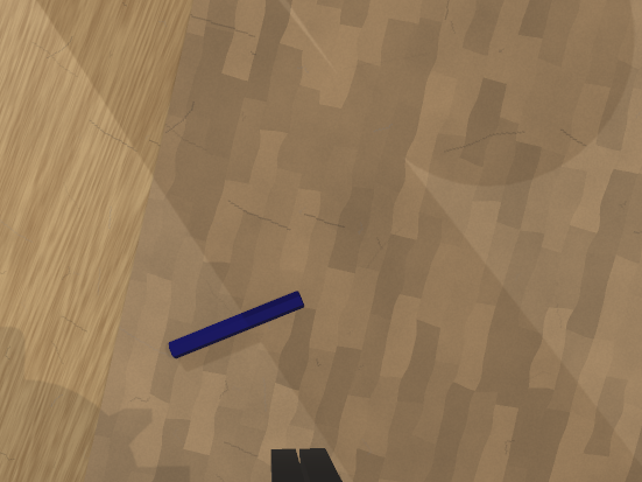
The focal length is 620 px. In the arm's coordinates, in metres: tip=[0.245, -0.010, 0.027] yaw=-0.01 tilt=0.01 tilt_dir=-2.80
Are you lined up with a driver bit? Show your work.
Driver bit: pixel (235, 325)
Going straight down, the gripper lands at: (269, 325)
Offset right in the image: about -0.013 m
Offset up in the image: about 0.002 m
Image right, in the arm's axes = (cos(yaw), sin(yaw)) = (cos(-0.01), sin(-0.01)) = (1.000, -0.010)
Image up, in the arm's axes = (-sin(yaw), cos(yaw)) = (0.010, 1.000)
Move = offset right * image right + offset up * image up = -0.013 * (1.000, -0.010) + 0.002 * (0.010, 1.000) = (-0.013, 0.002) m
New position = tip + move = (0.245, -0.010) + (-0.013, 0.002) = (0.232, -0.008) m
Length of the move = sqrt((-0.013)^2 + 0.002^2) = 0.013 m
Lined up (within 0.02 m)? 0.013 < 0.02, so yes
